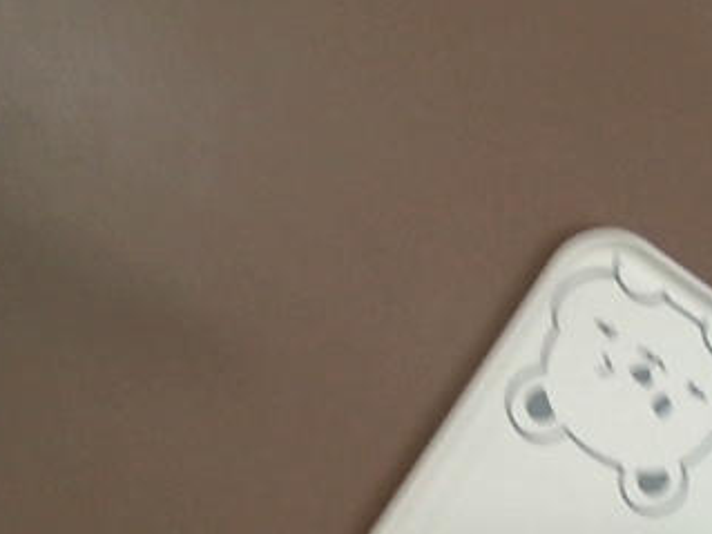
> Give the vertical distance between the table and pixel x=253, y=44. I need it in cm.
0.0 cm
